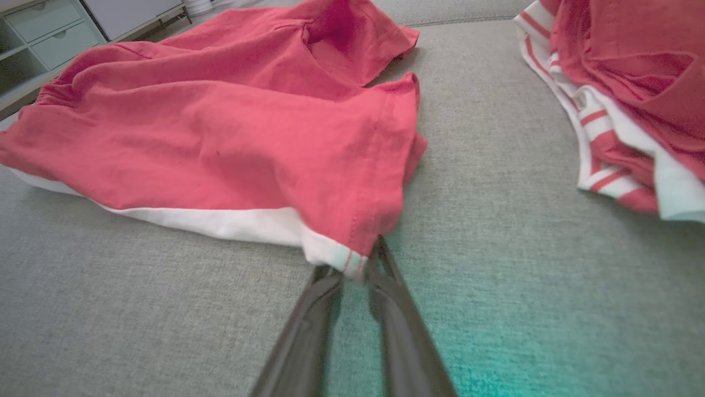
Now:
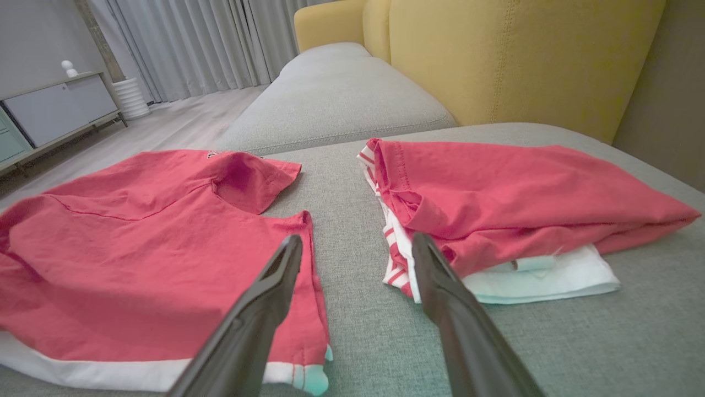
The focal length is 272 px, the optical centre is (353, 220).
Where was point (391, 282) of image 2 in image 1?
[597, 188]
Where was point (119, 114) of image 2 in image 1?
[183, 9]
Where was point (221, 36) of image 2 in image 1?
out of view
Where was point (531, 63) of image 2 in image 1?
out of view
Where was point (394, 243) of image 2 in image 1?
[608, 132]
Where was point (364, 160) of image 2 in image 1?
[527, 25]
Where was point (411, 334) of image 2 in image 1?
[632, 264]
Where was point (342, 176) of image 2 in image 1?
[479, 52]
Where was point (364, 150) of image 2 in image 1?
[530, 10]
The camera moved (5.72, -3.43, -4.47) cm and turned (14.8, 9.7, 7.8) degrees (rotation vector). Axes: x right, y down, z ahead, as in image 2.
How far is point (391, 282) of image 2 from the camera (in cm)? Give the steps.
Match in image 1: (597, 188)
Lens distortion: too large to triangulate
Depth by eye ≈ 17.1 cm
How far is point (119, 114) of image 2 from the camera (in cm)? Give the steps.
Match in image 1: (183, 9)
Lens distortion: too large to triangulate
Depth by eye ≈ 239.9 cm
